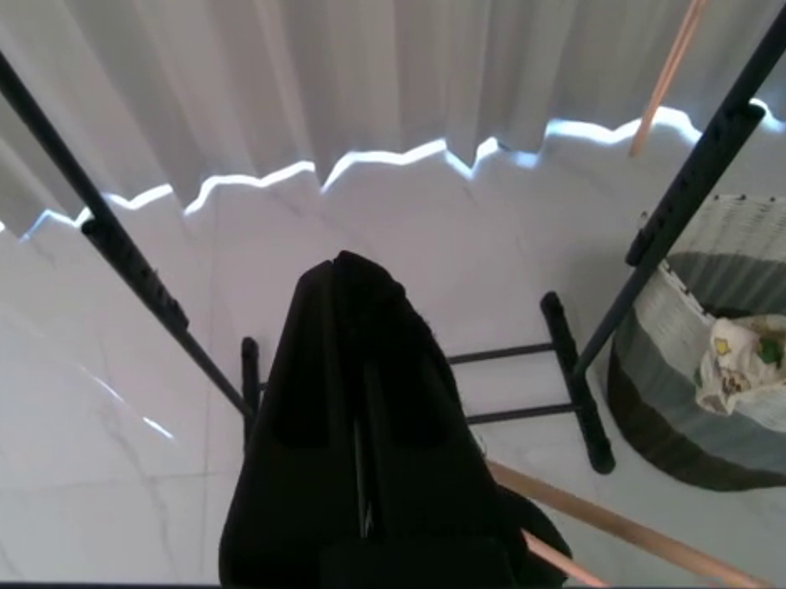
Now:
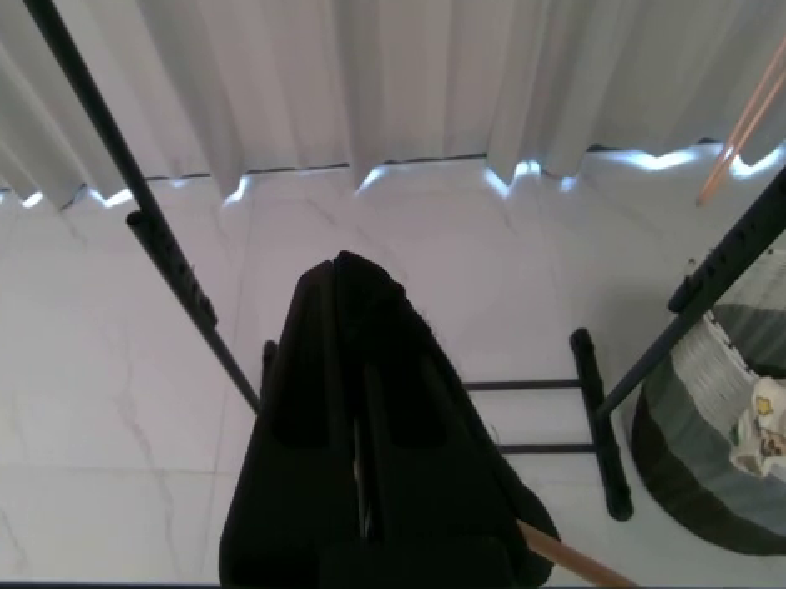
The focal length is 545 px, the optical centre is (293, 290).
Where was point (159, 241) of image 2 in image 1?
[118, 247]
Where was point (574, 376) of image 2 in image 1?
[548, 339]
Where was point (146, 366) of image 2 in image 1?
[126, 376]
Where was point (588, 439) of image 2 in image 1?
[566, 399]
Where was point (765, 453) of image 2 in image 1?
[727, 391]
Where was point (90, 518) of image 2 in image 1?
[85, 533]
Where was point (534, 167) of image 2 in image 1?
[495, 144]
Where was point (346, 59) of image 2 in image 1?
[292, 49]
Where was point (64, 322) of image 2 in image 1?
[38, 341]
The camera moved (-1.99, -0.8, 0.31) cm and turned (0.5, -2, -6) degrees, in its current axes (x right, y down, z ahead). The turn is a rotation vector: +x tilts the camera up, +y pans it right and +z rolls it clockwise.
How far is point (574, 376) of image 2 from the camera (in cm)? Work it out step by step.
Same point in image 1: (548, 339)
Lens distortion: small
Without the rotation = (548, 339) rotated by (-0.5, 2, 6) degrees = (565, 373)
Parallax in x = 565 - 574 = -9 px, too small to triangulate
Estimated depth ~ 120.8 cm
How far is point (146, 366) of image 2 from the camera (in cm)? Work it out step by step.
Same point in image 1: (126, 376)
Lens distortion: small
Without the rotation = (126, 376) rotated by (-0.5, 2, 6) degrees = (138, 363)
Parallax in x = 138 - 146 = -8 px, too small to triangulate
Estimated depth ~ 137.0 cm
